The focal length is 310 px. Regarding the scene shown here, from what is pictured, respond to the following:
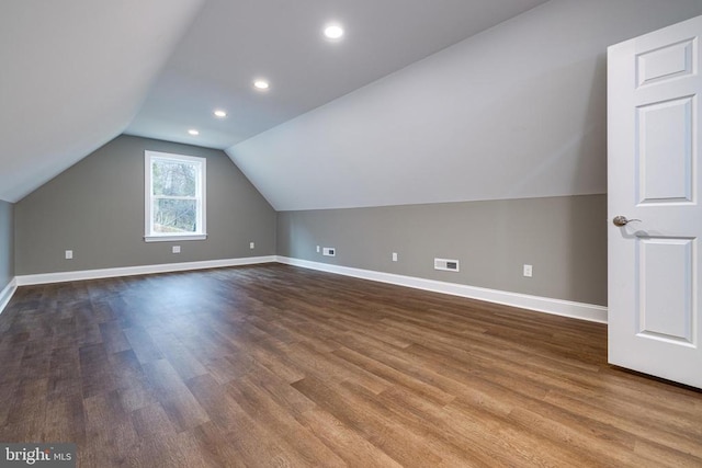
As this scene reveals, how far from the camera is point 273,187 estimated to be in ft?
20.1

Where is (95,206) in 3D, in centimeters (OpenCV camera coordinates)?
(-402, -43, 483)

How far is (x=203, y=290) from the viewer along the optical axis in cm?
402

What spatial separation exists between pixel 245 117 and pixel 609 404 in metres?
4.45

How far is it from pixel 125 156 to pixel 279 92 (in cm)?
344

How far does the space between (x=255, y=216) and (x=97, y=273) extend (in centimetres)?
281

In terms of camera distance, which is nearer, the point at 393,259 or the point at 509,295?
the point at 509,295

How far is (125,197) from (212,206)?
1.38 metres

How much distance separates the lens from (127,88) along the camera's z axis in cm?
250

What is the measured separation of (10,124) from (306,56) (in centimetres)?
194

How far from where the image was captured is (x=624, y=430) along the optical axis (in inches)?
53.1

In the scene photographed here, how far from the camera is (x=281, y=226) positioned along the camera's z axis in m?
6.83

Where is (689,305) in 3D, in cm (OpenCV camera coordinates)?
(184, 39, 167)

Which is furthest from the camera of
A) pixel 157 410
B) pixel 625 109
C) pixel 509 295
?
pixel 509 295

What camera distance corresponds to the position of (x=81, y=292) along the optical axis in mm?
3939

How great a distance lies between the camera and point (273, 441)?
1277 millimetres

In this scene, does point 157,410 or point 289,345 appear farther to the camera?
point 289,345

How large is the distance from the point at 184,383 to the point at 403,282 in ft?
10.4

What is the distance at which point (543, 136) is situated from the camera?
269 cm

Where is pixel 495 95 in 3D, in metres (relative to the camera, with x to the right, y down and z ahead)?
(1.23, -1.18, 2.62)

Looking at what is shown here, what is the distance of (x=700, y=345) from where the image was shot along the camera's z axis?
64.4 inches

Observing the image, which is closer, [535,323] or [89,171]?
[535,323]

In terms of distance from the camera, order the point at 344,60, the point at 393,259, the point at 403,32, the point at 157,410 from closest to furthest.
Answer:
the point at 157,410, the point at 403,32, the point at 344,60, the point at 393,259
